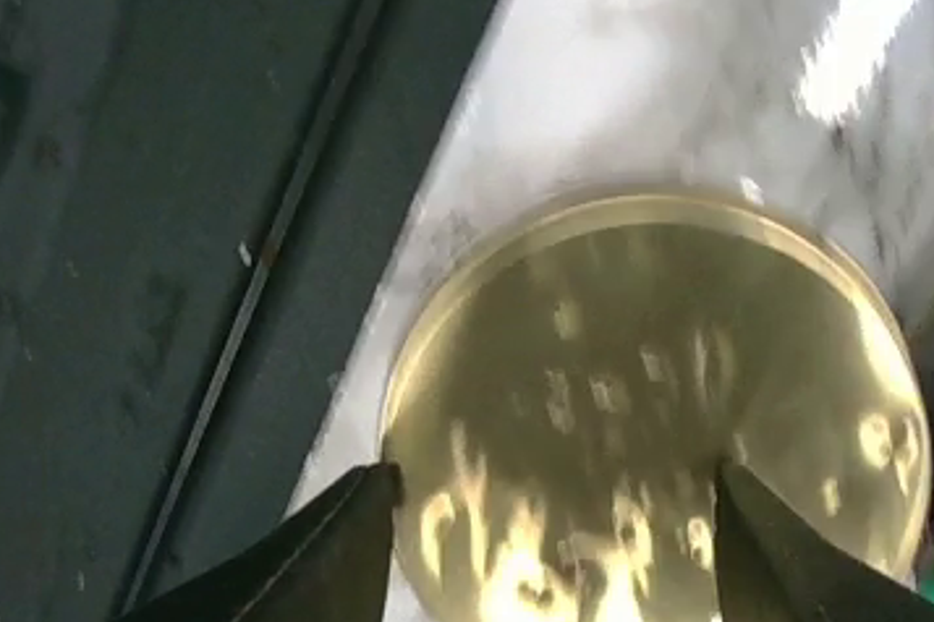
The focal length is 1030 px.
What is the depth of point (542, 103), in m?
0.202
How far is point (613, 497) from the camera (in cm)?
15.2
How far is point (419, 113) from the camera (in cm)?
20.5
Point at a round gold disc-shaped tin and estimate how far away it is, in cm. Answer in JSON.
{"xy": [642, 338], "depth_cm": 14.5}
